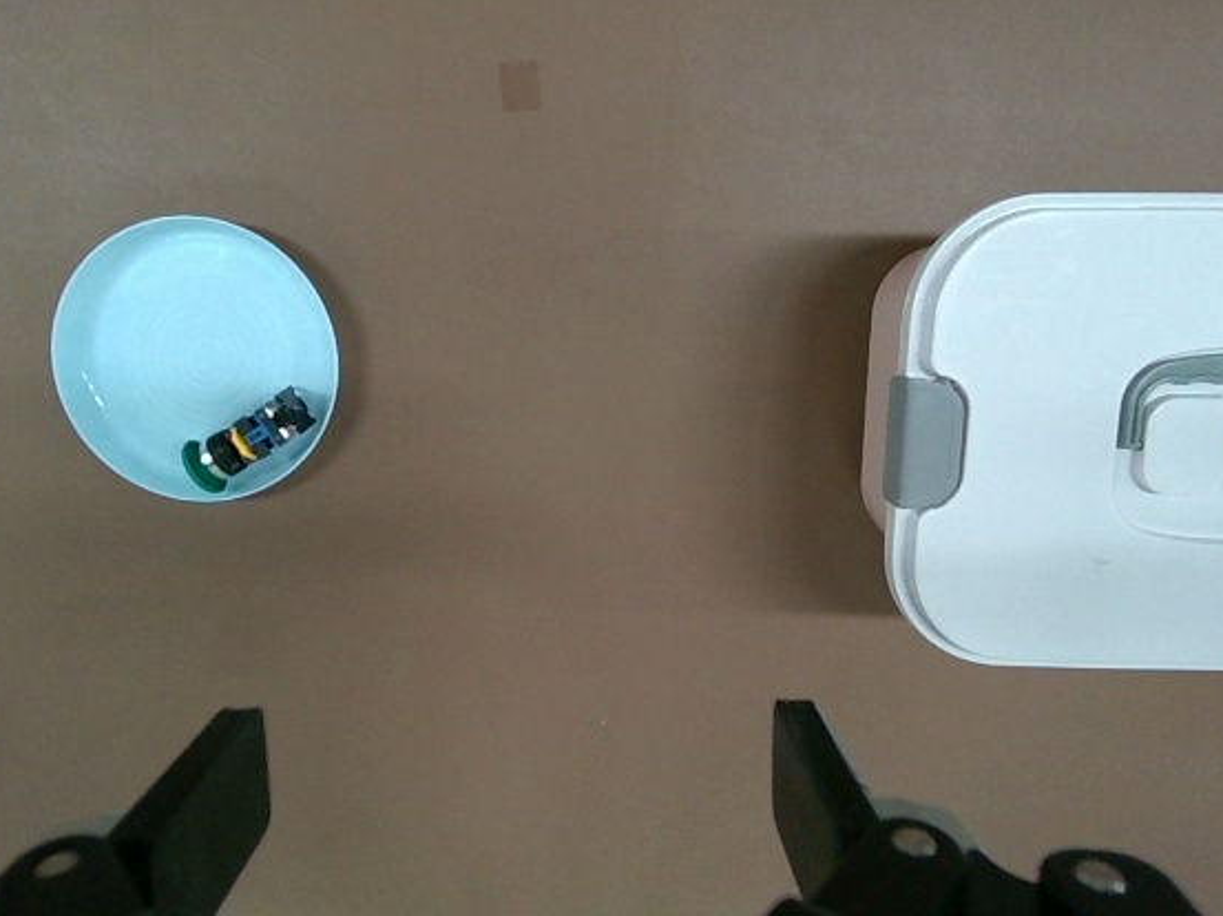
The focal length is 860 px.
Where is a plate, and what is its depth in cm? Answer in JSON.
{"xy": [186, 319], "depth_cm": 56.0}
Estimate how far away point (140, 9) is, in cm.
53.0
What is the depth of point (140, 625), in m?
0.600
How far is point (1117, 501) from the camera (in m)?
0.419
